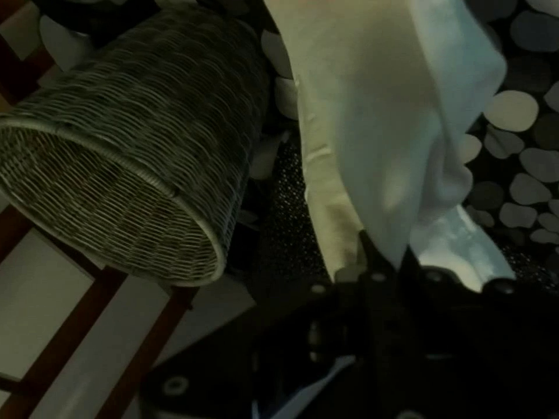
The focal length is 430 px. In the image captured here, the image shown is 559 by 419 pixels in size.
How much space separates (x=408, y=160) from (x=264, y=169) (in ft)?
1.71

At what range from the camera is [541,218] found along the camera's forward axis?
0.52m

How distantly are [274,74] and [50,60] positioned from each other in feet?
1.48

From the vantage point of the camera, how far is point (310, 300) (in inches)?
4.42

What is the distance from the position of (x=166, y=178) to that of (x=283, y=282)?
1.537ft

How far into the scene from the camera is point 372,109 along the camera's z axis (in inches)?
5.31

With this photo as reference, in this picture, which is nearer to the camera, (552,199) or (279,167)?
(552,199)

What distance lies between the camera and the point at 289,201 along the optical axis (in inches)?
24.82

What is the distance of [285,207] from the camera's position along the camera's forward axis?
2.109 ft

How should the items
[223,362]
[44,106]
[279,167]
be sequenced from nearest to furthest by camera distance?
[223,362]
[44,106]
[279,167]

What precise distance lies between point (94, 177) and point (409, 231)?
0.46 metres

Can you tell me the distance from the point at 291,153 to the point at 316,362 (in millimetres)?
481

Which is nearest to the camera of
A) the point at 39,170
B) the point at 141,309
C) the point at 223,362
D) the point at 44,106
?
the point at 223,362

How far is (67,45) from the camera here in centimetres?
57.5

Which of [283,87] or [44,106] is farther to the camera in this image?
[283,87]

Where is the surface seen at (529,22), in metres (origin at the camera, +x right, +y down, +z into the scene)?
(0.215, -0.161, 0.358)

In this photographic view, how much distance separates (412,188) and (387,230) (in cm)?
1.5

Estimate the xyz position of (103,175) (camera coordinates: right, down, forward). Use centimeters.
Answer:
(-21.0, -4.1, 52.4)

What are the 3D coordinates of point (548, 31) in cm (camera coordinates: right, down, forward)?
(23.0, -15.3, 35.5)

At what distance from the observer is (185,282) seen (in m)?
0.50

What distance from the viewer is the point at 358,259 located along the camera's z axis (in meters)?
0.15

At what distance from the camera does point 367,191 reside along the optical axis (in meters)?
0.14
